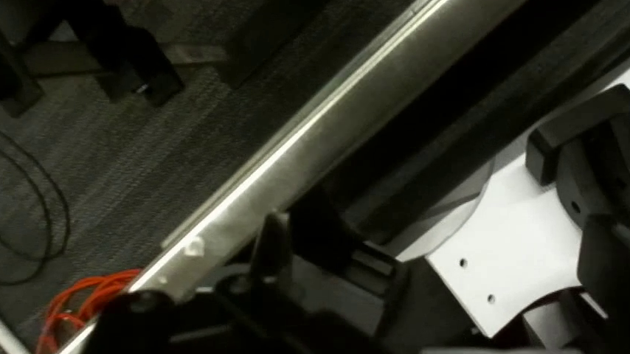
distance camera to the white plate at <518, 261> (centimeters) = 21
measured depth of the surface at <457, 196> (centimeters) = 20
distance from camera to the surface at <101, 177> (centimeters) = 111
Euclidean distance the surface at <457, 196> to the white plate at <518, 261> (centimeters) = 4
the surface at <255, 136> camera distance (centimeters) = 100
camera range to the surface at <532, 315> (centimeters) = 21
